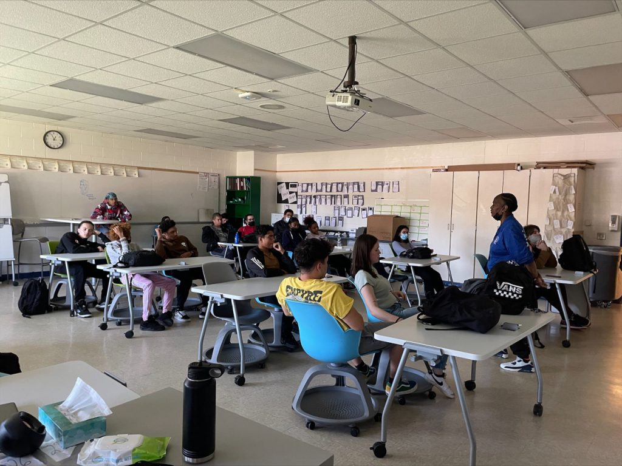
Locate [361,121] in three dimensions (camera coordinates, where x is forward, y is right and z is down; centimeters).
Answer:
(683, 75, -165)

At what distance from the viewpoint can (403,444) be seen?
2.67 meters

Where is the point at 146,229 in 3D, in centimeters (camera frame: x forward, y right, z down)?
(960, -343, -8)

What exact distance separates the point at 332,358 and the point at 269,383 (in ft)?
3.25

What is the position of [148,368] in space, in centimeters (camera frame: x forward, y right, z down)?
(386, -136, 113)

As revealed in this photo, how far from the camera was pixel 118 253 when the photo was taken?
5.14 meters

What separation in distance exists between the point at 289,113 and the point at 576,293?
13.9 ft

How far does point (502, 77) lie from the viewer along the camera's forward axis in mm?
4371

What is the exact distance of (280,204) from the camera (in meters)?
11.6

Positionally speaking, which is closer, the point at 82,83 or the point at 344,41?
the point at 344,41

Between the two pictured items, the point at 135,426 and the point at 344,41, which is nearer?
the point at 135,426

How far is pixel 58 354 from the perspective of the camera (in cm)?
413

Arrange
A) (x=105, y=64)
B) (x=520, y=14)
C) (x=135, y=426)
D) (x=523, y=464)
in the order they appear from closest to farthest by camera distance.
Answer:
(x=135, y=426), (x=523, y=464), (x=520, y=14), (x=105, y=64)

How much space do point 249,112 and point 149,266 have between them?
2613 mm

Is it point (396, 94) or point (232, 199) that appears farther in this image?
point (232, 199)

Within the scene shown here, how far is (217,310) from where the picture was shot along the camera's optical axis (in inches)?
156

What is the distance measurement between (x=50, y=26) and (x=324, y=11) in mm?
2061

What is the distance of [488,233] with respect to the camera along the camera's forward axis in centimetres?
793

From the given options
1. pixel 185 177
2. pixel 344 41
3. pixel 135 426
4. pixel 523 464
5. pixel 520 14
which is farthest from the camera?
pixel 185 177

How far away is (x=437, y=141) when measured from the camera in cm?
856

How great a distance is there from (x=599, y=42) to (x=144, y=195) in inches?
329

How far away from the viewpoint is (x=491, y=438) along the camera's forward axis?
9.09ft

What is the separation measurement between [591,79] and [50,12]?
4.60 metres
